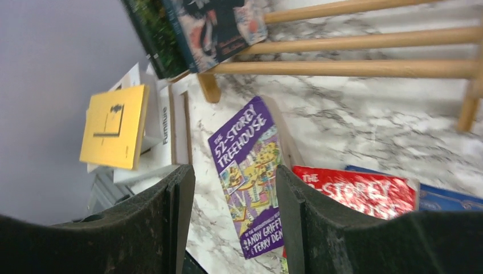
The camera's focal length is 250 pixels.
Suppose the blue book at column 438, row 199 and the yellow book at column 116, row 111 trade spots. Would the blue book at column 438, row 199 then be the one farther left in the image?
[A] yes
[B] no

A

Cutting the print down the middle and keeping only the left piece, would you still have most of the blue book at column 438, row 199?
[A] no
[B] yes

A

Sweeping your eyes across from the right edge, would the yellow book at column 116, row 111 be seen after or before the midpoint?
[A] before
[B] after

B

Sweeping upward from the bottom border of the picture, would the yellow book at column 116, row 111 be reached before the blue book at column 438, row 199?
[A] no
[B] yes

A

